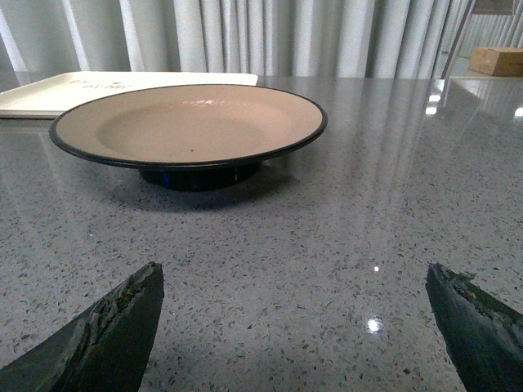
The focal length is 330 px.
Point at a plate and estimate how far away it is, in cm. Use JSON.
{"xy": [173, 130], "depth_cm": 32.6}
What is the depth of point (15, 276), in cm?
17.5
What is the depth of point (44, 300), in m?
0.16
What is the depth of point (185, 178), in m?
0.26
